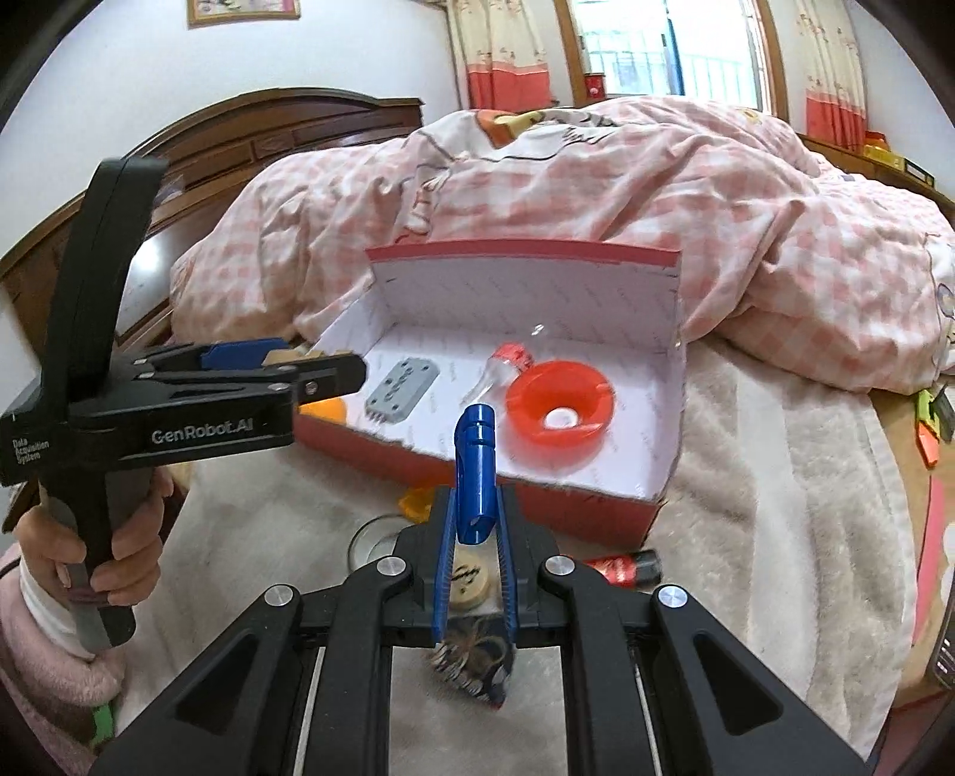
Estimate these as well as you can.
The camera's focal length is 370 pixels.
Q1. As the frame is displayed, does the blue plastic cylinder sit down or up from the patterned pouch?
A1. Up

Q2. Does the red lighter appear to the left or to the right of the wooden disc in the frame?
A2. Right

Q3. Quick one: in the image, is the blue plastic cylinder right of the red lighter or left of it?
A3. Left

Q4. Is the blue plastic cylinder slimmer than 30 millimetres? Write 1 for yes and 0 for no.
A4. 1

